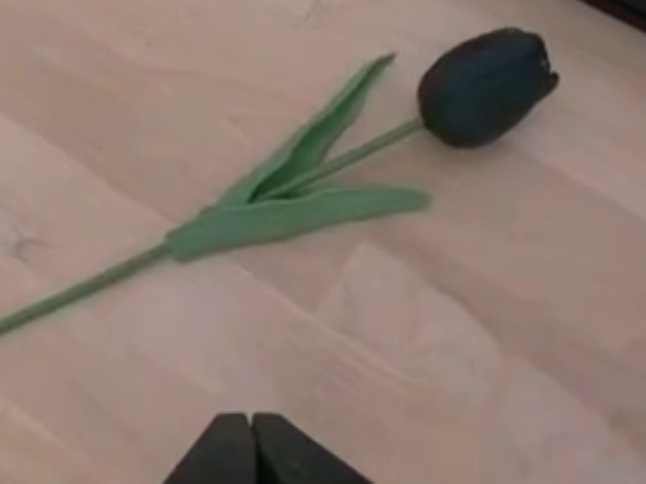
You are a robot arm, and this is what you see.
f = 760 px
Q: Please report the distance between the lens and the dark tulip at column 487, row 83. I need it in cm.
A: Approx. 29 cm.
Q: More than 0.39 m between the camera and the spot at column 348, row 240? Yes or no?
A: No.
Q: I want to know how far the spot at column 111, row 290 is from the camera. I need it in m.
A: Approx. 0.29 m.
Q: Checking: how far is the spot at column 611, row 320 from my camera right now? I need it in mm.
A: Approx. 295 mm.
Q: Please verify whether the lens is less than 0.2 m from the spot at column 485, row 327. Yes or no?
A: No.
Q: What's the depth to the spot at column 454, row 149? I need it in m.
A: Approx. 0.31 m.
